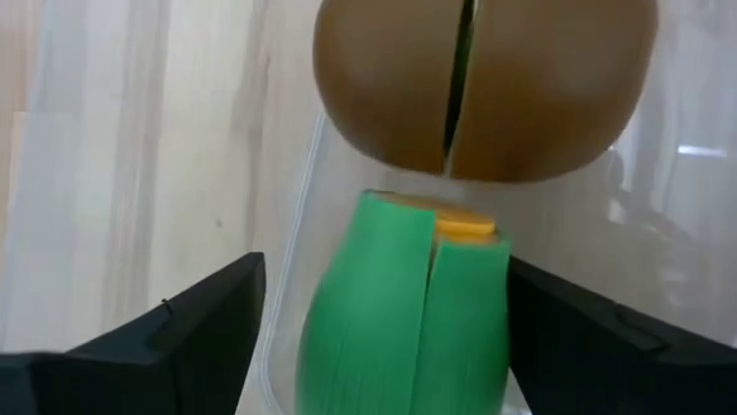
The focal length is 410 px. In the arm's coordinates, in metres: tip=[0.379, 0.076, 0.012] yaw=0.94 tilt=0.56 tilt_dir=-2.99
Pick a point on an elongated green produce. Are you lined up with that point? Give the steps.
Elongated green produce: at (403, 349)
Going straight down, the gripper lands at: (373, 266)
Gap right in the picture ≈ 0.015 m
Gap up in the picture ≈ -0.011 m
Picture right, in the arm's axes = (cos(yaw), sin(yaw)) = (cos(0.94), sin(0.94)) = (0.590, 0.808)
Picture up, in the arm's axes = (-sin(yaw), cos(yaw)) = (-0.808, 0.590)
Move = gap right × picture right + gap up × picture up = 0.015 × (0.590, 0.808) + (-0.011) × (-0.808, 0.590) = (0.018, 0.006) m
Target = tip + move = (0.379, 0.076) + (0.018, 0.006) = (0.397, 0.082) m
Length of the move = √(0.018² + 0.006²) = 0.019 m
Lined up (within 0.02 m)? 0.019 < 0.02, so yes
